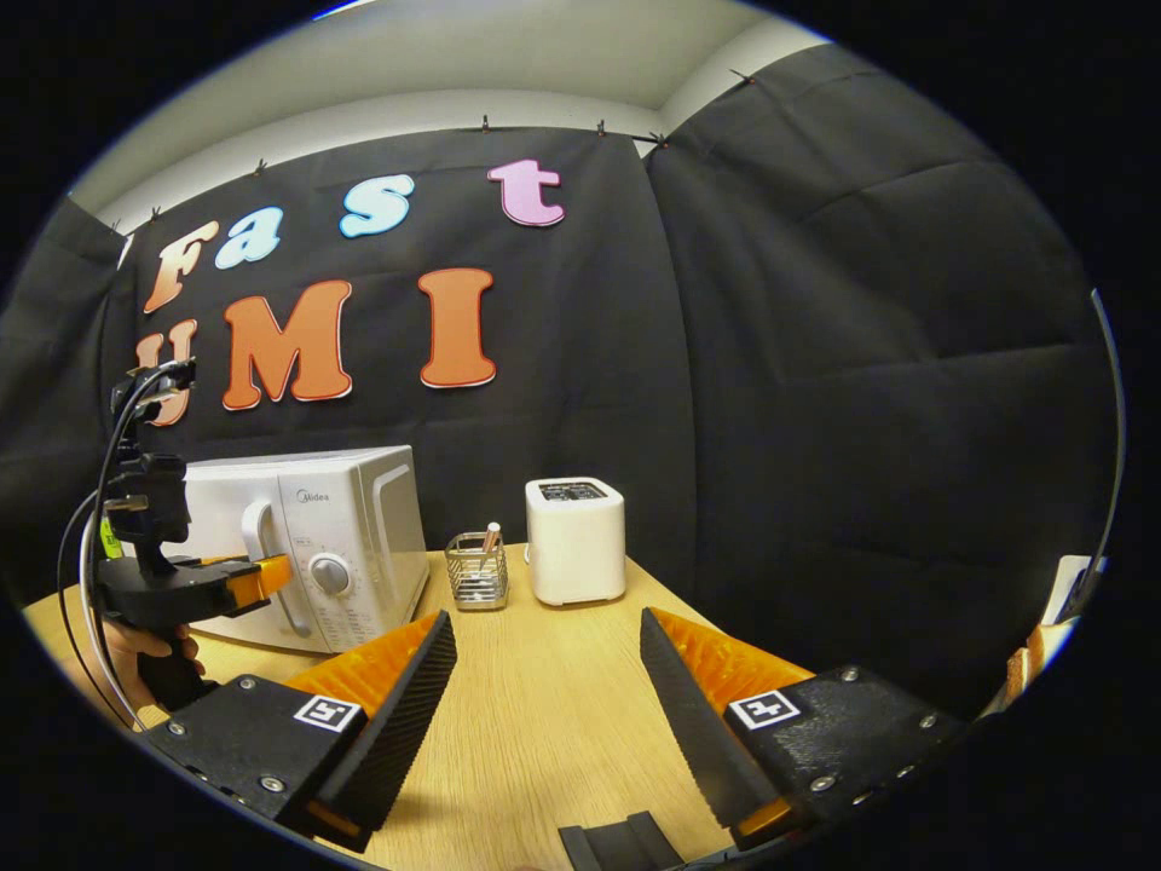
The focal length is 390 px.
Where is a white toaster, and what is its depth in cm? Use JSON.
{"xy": [575, 538], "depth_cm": 44.0}
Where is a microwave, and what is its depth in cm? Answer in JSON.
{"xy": [348, 532], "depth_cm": 30.8}
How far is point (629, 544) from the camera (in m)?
0.81
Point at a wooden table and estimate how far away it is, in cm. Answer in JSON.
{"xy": [542, 726], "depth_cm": 23.6}
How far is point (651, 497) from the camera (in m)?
0.82
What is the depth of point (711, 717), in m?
0.07
